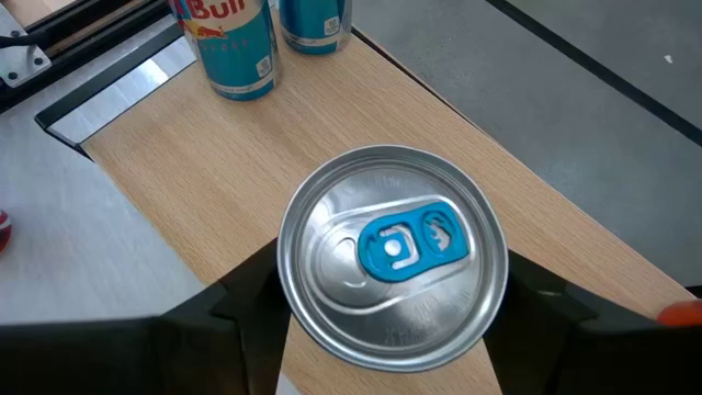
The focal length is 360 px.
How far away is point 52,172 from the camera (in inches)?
15.20

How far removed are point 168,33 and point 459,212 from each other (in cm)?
24.0

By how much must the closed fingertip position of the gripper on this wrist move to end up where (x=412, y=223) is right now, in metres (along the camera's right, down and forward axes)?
(0.004, -0.013, -0.029)

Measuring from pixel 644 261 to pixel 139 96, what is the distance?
338 mm

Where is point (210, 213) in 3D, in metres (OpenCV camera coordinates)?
(-0.087, 0.010, 0.220)

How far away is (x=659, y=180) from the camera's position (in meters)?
1.325

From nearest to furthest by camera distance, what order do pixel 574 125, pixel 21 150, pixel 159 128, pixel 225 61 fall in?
pixel 225 61, pixel 159 128, pixel 21 150, pixel 574 125

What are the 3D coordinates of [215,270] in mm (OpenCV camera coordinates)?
(-79, 43, 208)

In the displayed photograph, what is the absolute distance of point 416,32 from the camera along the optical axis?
5.046 feet

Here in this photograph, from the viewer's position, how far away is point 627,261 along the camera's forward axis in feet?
0.701

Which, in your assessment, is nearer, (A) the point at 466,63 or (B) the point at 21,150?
(B) the point at 21,150

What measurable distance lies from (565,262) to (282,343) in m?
0.197

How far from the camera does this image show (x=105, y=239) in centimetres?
36.2

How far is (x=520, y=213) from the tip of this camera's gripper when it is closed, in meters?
0.150

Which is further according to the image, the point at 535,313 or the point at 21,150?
the point at 21,150

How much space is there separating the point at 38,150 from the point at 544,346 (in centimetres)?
51.3

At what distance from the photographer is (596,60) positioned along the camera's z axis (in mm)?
1518

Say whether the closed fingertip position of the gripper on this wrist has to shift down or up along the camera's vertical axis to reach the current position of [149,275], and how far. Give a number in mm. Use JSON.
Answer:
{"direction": "down", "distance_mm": 59}

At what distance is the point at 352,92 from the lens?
9.87 inches

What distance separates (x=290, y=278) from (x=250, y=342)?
17 millimetres

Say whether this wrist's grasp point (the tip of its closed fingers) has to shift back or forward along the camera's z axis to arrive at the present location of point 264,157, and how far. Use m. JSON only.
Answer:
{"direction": "forward", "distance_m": 0.124}

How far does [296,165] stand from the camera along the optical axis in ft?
0.761

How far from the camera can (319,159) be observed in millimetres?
234

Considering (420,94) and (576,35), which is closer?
(420,94)

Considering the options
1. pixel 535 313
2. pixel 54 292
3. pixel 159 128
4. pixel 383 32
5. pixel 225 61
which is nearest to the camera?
pixel 535 313

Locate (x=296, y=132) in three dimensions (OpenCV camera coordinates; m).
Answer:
(-0.036, -0.044, 0.240)

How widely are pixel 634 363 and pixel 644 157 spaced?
171.9cm
